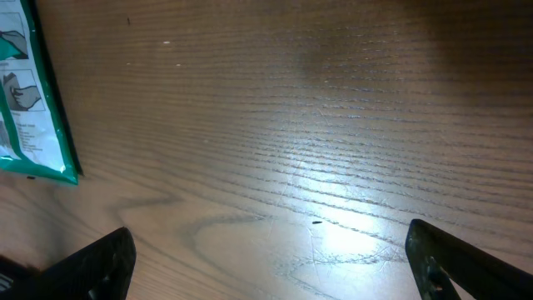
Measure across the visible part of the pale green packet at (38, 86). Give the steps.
Real span ≈ 16.1 cm
Edge pixels: (38, 23), (38, 176)
Span in pixels = 176 - 23 = 153 px
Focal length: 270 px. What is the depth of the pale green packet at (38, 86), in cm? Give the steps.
Depth = focal length · real span / span in pixels = 270 · 16.1 / 153 = 28.4 cm
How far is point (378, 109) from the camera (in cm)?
15.0
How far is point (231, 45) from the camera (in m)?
0.174
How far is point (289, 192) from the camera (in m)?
0.190
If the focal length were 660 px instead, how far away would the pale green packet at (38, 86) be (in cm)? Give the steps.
Depth = focal length · real span / span in pixels = 660 · 16.1 / 153 = 69.5 cm
